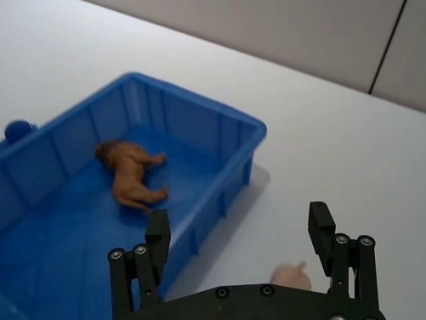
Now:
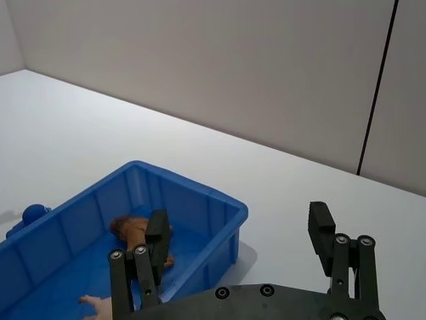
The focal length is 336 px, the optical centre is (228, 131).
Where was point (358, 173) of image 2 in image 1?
[370, 92]
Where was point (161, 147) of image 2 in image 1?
[156, 61]
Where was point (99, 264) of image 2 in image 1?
[99, 185]
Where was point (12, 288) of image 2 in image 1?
[4, 210]
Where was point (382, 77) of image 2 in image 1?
out of view
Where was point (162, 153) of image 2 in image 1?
[158, 67]
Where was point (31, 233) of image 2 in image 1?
[19, 151]
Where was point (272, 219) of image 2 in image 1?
[283, 139]
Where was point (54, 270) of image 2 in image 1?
[49, 191]
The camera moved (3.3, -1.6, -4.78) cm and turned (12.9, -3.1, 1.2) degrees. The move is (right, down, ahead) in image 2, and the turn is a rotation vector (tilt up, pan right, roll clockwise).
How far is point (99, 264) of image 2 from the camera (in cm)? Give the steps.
Match in image 1: (99, 185)
Lens distortion: small
Without the rotation = (99, 185) rotated by (-12.9, 3.1, -1.2) degrees = (114, 268)
Parallax in x = 114 − 99 = 15 px
Pixels from centre = 114 − 228 = -114 px
Depth = (focal length × move right − pixels from centre × move ahead) / parallax = (336 × 3.3 − (-114) × (-4.78)) / 15 = (1108.8 − 544.92) / 15 = 563.88 / 15 = 37.6 cm
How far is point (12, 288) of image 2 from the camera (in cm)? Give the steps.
Match in image 1: (4, 210)
Lens distortion: small
Without the rotation = (4, 210) rotated by (-12.9, 3.1, -1.2) degrees = (15, 296)
Parallax in y = 296 − 288 = 8 px, too small to triangulate
Depth ≈ 32.8 cm
